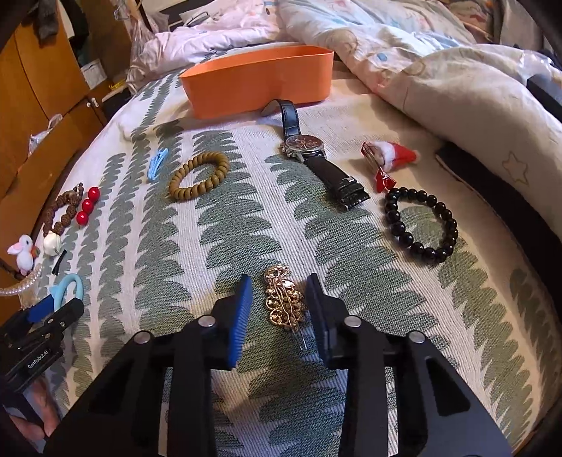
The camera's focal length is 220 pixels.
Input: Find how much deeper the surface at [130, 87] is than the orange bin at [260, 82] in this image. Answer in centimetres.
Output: 45.5 cm
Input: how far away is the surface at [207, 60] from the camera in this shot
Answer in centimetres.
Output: 55.6 cm
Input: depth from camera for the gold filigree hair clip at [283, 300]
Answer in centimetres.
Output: 11.3 cm
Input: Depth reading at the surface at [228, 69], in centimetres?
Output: 18.6 cm
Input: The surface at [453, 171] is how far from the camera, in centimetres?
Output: 16.8 cm
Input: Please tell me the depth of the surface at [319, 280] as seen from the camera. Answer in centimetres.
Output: 11.1 cm
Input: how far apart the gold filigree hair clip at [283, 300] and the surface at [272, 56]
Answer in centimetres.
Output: 36.9 cm
